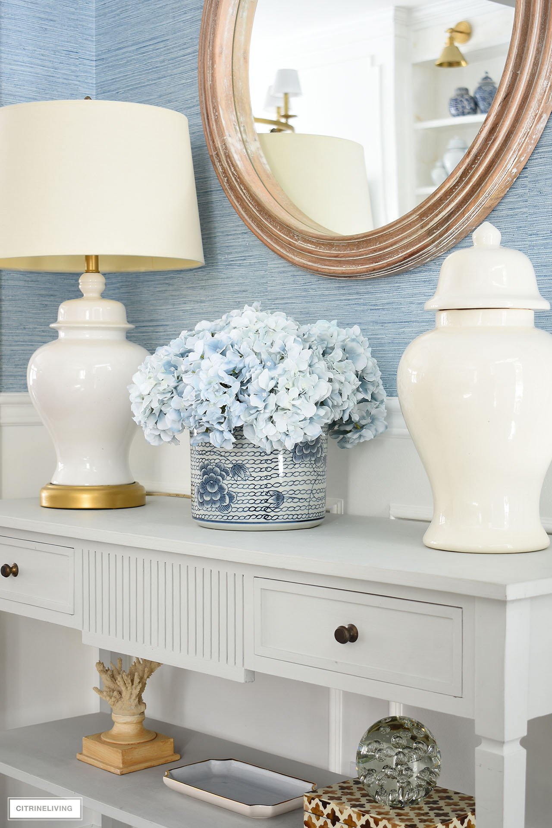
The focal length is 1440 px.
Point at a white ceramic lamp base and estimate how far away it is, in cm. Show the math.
Position in the image: (89, 402)
Endpoints: (85, 272), (90, 507)
Size in the image = √((90 − 85)² + (507 − 272)²) = 235 px
Actual size ≈ 41.4 cm
Distance = focal length × actual size / size in the image = 1440 × 41.4 / 235 = 253.7 cm
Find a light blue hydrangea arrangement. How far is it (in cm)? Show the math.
Position in the image: (260, 384)
Endpoints: (128, 387), (379, 382)
Size in the image = √((379 − 128)² + (387 − 382)²) = 251 px
Actual size ≈ 37.6 cm
Distance = focal length × actual size / size in the image = 1440 × 37.6 / 251 = 215.7 cm
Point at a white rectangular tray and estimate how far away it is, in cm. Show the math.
Position in the image: (239, 787)
Endpoints: (164, 774), (314, 789)
Size in the image = √((314 − 164)² + (789 − 774)²) = 151 px
Actual size ≈ 25.2 cm
Distance = focal length × actual size / size in the image = 1440 × 25.2 / 151 = 240.3 cm
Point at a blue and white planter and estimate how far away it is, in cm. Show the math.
Position in the image: (258, 485)
Endpoints: (192, 487), (324, 484)
Size in the image = √((324 − 192)² + (487 − 484)²) = 132 px
Actual size ≈ 20.1 cm
Distance = focal length × actual size / size in the image = 1440 × 20.1 / 132 = 219.3 cm
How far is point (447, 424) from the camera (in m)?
1.964
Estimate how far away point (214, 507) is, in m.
2.199
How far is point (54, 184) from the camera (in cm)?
242.9
